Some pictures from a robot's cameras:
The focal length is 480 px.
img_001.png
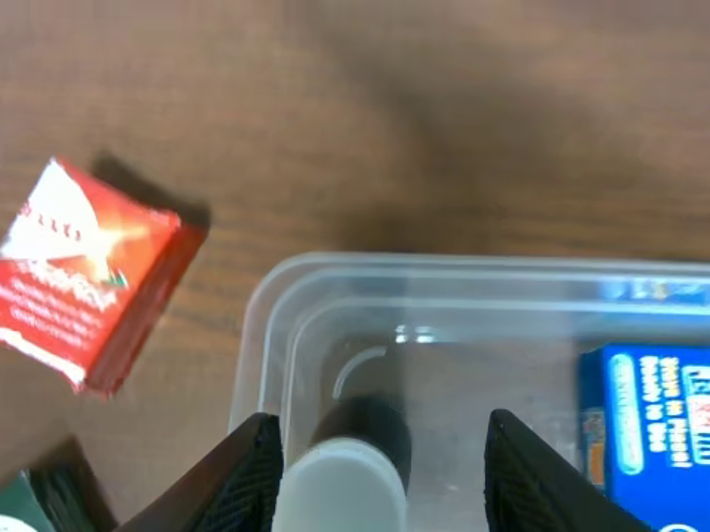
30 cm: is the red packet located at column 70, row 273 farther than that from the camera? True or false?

false

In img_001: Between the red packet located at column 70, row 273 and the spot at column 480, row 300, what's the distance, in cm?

17 cm

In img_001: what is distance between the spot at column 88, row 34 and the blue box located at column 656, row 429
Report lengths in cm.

35 cm

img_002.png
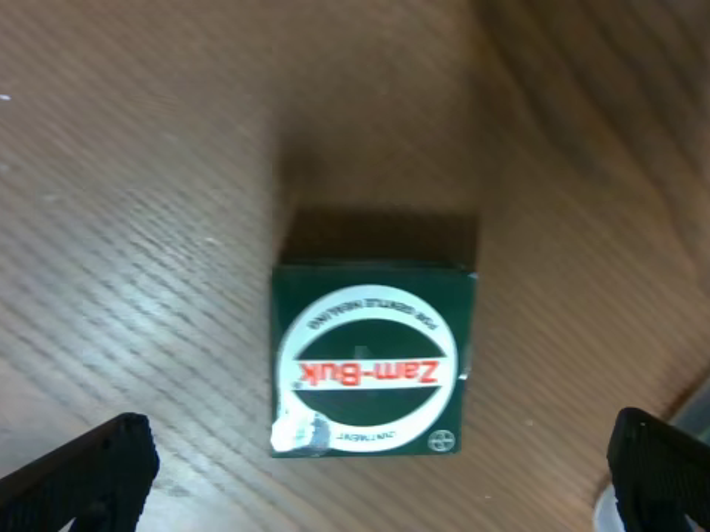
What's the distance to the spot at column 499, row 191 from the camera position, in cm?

17 cm

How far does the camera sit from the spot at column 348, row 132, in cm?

16 cm

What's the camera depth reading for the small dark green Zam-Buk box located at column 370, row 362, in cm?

14 cm

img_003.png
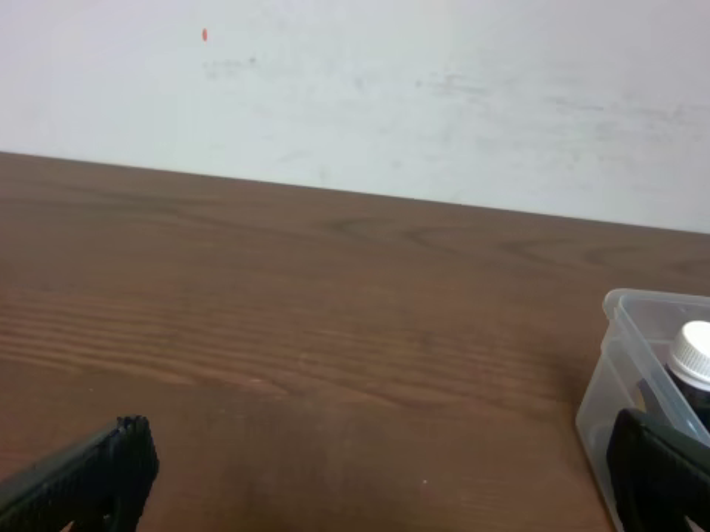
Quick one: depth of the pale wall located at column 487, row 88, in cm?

53 cm

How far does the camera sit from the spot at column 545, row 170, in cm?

58 cm

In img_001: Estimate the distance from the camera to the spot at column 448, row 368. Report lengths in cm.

22 cm

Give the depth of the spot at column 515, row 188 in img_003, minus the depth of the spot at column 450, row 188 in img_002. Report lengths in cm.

43 cm

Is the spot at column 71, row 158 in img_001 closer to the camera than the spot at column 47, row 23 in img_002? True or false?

false

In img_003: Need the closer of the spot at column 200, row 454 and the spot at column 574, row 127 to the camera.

the spot at column 200, row 454

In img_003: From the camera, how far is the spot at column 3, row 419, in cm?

29 cm

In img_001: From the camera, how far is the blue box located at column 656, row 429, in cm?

18 cm

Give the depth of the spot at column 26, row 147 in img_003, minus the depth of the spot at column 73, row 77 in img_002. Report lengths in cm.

47 cm

